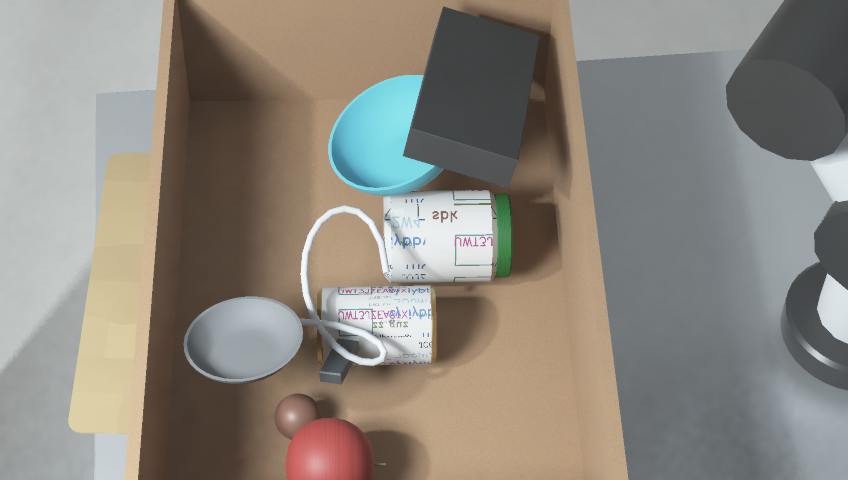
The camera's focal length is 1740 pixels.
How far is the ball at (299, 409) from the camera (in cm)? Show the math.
Physical span ≈ 4.0 cm
Endpoints: (277, 426), (313, 400)
Apparent span = √((313 - 277)² + (426 - 400)²) = 44 px
Distance = focal length × physical span / apparent span = 1740 × 4.0 / 44 = 158.2 cm
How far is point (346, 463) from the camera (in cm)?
149.3
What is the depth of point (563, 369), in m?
1.650
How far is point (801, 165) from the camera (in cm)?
182.0
